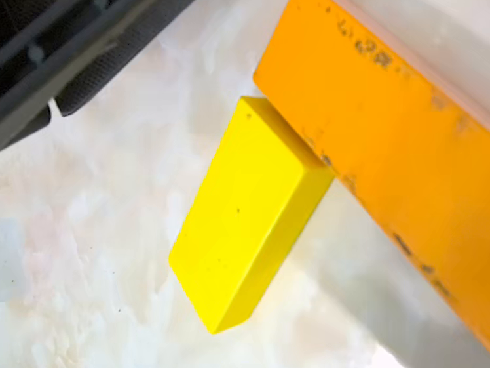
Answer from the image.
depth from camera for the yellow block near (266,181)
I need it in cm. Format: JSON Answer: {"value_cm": 11.1}
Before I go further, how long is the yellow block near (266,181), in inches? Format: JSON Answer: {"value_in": 2.4}
